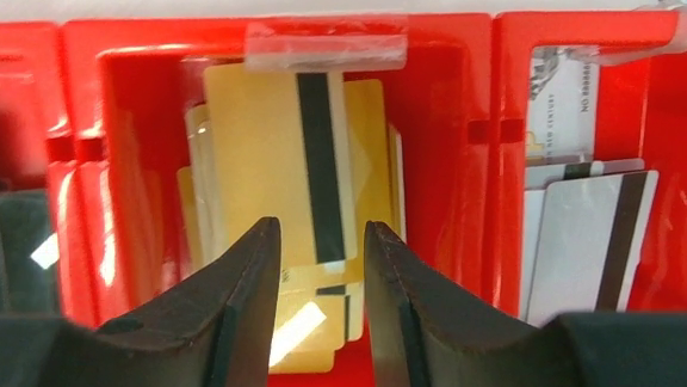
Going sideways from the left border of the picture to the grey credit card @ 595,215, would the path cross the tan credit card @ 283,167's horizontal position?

yes

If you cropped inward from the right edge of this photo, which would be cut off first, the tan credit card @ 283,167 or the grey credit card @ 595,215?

the grey credit card

